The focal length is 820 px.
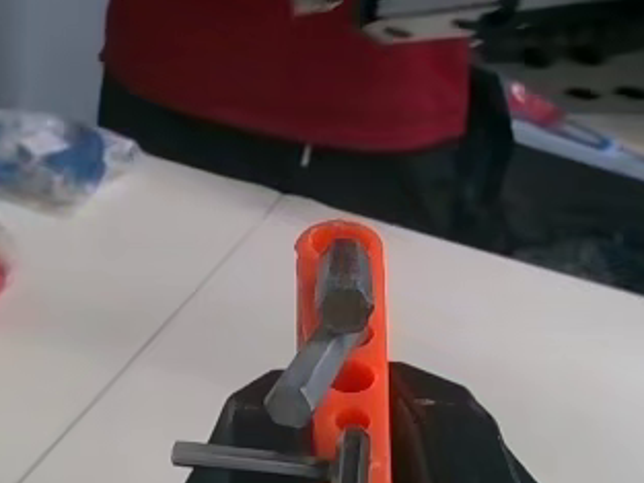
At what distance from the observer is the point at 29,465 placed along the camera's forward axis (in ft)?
1.014

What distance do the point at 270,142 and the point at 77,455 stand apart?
0.519 m

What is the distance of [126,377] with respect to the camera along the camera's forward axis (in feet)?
1.264

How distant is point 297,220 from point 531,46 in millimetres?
543

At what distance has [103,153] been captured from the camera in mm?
613

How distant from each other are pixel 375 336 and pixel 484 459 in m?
0.017

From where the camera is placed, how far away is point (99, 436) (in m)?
0.338

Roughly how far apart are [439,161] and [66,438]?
1.886ft

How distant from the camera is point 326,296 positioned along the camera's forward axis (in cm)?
7.7

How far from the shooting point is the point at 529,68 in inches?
5.74

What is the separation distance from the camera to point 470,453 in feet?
0.243

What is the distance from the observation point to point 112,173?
62.5cm

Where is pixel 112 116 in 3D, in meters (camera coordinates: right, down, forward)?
(-0.215, -0.127, 0.840)

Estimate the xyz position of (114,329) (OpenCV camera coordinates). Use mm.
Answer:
(-110, 47, 425)

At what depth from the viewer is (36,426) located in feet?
1.091

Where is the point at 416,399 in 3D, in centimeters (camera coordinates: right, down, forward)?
(1.0, 1.6, 8.3)
